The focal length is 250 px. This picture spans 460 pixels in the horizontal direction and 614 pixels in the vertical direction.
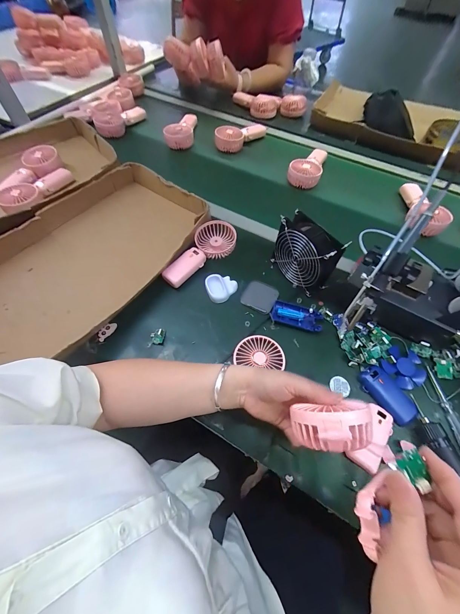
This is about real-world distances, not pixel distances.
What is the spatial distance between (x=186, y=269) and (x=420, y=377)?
1.509 feet

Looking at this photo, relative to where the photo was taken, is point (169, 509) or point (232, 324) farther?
point (232, 324)

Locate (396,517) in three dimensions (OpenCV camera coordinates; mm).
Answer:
(122, 155, 184)

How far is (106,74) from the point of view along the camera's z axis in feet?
2.92

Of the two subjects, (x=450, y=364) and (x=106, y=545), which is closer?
(x=106, y=545)

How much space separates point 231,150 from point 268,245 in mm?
385

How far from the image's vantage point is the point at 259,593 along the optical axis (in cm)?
33.1

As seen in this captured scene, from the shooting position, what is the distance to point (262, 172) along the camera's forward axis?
74.7 centimetres

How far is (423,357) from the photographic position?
442 millimetres

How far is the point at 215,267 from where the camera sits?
53.1cm

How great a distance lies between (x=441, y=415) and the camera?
396 millimetres

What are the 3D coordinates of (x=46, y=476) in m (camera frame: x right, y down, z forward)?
(-0.155, 0.143, 0.210)

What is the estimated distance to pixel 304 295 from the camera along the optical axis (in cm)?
50.3

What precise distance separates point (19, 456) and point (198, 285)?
35.8cm

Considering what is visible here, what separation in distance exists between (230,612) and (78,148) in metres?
0.98

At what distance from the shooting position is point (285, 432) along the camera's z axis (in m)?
0.34

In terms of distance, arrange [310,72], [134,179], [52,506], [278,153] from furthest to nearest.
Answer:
[310,72] → [278,153] → [134,179] → [52,506]

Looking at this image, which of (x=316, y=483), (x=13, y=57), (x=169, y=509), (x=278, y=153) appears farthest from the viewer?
(x=13, y=57)

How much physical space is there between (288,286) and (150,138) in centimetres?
68.6

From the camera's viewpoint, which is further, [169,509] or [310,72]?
[310,72]

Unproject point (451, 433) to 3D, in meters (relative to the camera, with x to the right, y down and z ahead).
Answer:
(0.341, 0.195, 0.385)

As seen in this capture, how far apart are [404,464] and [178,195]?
0.63 m

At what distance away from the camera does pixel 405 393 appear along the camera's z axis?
16.03 inches
